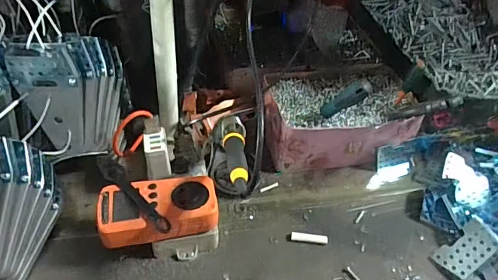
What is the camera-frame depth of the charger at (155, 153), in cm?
51.9
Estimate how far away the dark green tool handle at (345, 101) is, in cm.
56.5
